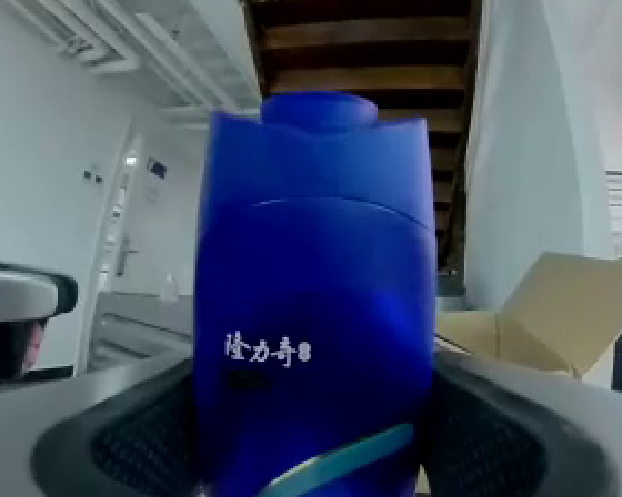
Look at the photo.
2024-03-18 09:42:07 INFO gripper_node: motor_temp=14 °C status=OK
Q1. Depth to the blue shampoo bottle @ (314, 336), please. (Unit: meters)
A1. In this image, the depth of the blue shampoo bottle @ (314, 336) is roughly 0.07 meters.

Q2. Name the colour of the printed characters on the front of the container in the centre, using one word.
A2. White

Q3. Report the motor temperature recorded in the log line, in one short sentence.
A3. The motor temperature is 14 °C.

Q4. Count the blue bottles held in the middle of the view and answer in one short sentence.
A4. There is one blue bottle.

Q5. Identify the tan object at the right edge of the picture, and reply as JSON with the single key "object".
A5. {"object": "open cardboard box"}

